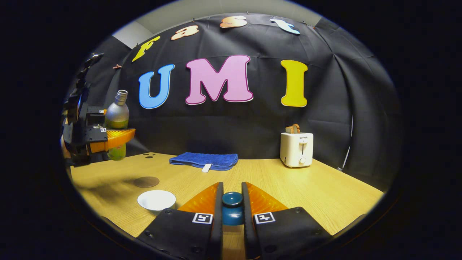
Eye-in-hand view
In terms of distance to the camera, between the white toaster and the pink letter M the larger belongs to the pink letter M.
